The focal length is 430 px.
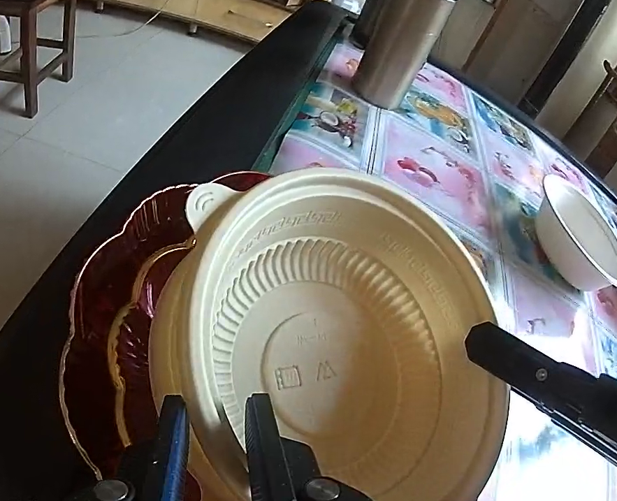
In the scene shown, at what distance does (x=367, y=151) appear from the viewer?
1.262ft

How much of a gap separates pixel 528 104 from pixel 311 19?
1862 millimetres

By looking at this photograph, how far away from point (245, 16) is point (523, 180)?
1892mm

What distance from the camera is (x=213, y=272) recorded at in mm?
131

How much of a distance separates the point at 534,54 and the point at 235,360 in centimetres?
259.5

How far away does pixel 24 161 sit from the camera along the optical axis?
1116 mm

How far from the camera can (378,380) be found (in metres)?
0.189

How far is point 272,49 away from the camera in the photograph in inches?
18.37

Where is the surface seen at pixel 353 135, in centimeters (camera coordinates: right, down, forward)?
(4.4, -10.6, 39.2)

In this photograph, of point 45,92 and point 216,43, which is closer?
point 45,92

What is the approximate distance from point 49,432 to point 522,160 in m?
0.640

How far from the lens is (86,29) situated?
1.762m

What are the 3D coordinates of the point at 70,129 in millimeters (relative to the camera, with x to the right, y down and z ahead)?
(-788, -437, 1272)

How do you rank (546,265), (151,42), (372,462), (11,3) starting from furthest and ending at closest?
(151,42), (11,3), (546,265), (372,462)

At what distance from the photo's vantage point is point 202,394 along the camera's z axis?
0.109 meters

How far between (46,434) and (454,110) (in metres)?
0.600

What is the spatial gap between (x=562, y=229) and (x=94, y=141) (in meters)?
1.357

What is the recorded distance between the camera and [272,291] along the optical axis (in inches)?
7.01

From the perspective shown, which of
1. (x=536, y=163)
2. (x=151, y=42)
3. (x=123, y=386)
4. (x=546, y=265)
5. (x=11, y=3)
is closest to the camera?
(x=123, y=386)

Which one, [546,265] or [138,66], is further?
[138,66]

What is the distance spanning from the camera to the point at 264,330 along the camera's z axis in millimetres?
172

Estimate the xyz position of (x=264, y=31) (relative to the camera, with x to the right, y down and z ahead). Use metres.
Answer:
(-0.173, -1.126, 2.011)

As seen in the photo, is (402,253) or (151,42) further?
(151,42)
